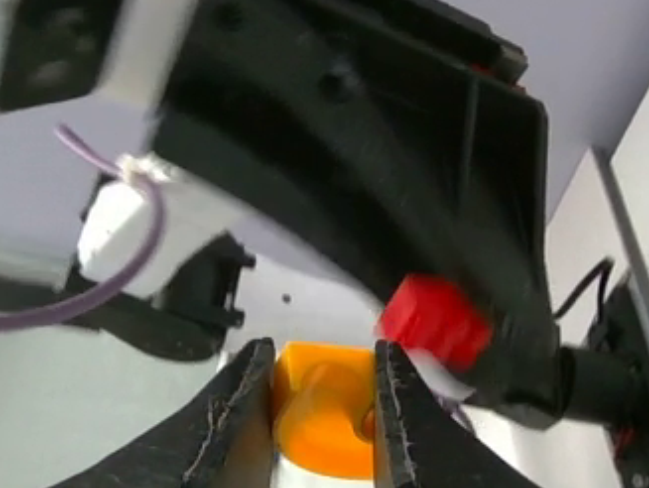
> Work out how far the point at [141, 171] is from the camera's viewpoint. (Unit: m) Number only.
0.439
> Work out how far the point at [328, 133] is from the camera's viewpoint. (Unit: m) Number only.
0.203
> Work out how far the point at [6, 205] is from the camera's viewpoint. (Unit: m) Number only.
0.931
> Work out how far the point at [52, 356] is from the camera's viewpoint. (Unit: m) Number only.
2.866
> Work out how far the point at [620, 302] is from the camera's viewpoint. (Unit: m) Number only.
0.676
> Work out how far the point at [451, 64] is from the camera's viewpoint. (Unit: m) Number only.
0.212
